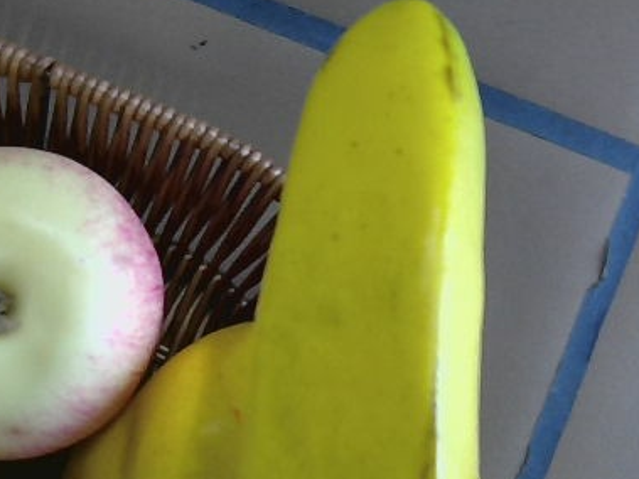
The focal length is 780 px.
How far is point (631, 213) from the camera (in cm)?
26.9
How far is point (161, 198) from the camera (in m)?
0.230
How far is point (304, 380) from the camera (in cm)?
11.9
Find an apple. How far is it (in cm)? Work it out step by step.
Pixel: (2, 285)
Edges: (4, 147), (4, 457)
Apparent size = 457 − 147 = 310 px
True size ≈ 7.5 cm
Distance = focal length × true size ÷ apparent size = 780 × 7.5 ÷ 310 = 18.9 cm
